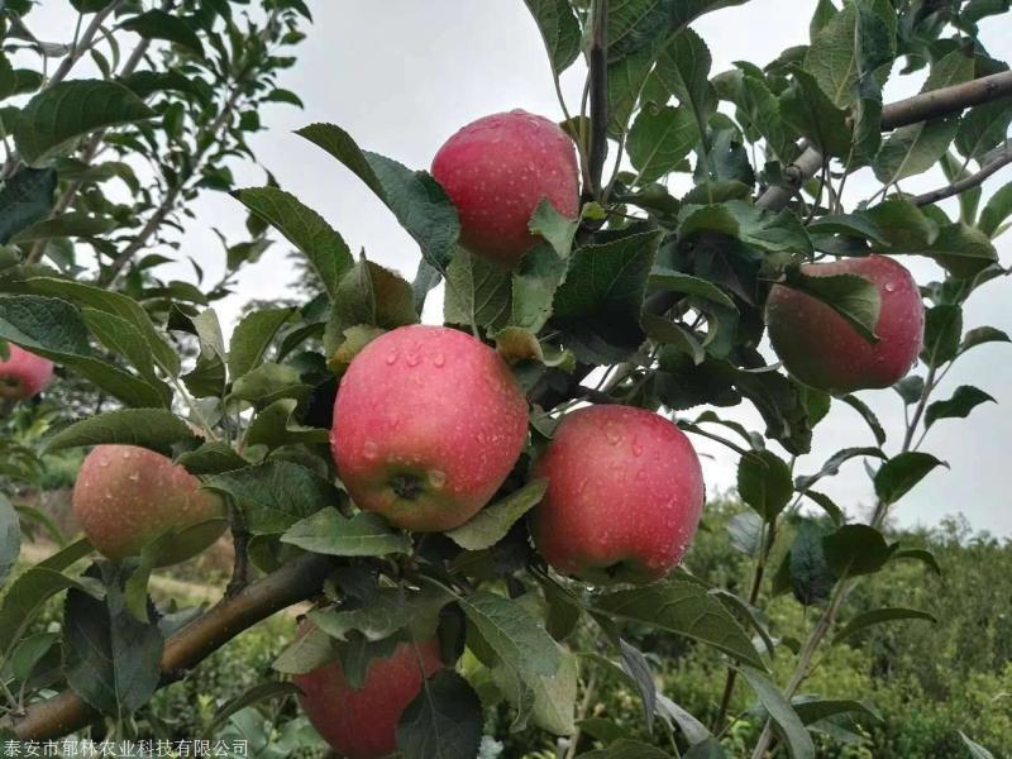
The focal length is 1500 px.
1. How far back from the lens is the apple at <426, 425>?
58.3 centimetres, roughly.
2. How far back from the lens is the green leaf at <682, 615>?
63.9 centimetres, roughly.
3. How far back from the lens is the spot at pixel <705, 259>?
65.2 centimetres, roughly.
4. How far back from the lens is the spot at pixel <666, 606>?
64.4 centimetres, roughly.
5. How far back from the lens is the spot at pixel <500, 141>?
64.2 centimetres, roughly.
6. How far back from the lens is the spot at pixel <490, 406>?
58.8 centimetres, roughly.
